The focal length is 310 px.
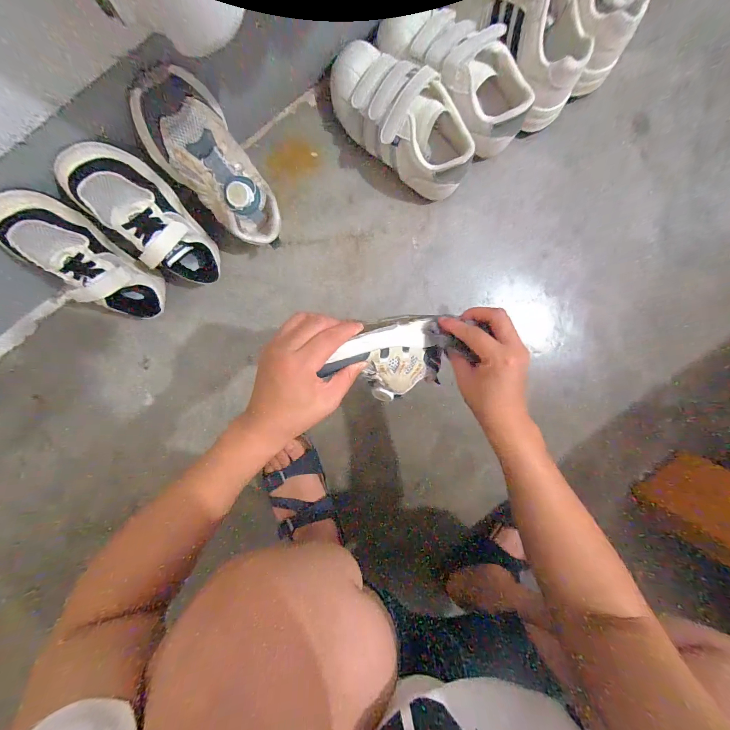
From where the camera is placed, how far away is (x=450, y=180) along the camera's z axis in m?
0.446

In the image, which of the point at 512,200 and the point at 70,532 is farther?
the point at 512,200

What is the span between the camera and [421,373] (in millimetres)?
349

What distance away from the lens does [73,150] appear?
0.314 m

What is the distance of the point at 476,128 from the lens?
423mm

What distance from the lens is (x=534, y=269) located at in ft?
1.761

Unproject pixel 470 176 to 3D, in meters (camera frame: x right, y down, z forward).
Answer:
(0.169, -0.301, 0.492)

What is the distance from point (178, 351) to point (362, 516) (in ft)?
1.320

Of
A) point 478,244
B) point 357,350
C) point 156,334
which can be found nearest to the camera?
point 357,350

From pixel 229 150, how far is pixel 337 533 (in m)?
0.545

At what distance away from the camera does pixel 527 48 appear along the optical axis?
0.400 m

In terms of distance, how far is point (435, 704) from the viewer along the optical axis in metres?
0.193

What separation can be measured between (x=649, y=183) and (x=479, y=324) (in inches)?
18.71

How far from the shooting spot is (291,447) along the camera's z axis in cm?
51.5

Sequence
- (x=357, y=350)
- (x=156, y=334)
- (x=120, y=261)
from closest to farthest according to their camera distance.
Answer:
(x=357, y=350) → (x=120, y=261) → (x=156, y=334)

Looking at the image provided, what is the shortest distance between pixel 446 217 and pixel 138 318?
503 millimetres

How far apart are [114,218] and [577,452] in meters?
0.799

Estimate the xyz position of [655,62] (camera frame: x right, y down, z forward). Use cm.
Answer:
(45.1, -47.0, 47.8)

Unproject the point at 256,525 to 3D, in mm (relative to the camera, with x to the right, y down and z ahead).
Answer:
(-164, 242, 466)

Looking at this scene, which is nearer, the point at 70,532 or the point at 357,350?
the point at 357,350

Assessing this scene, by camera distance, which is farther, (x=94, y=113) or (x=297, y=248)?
(x=297, y=248)

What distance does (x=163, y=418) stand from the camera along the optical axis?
512 millimetres

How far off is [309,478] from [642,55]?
33.95 inches
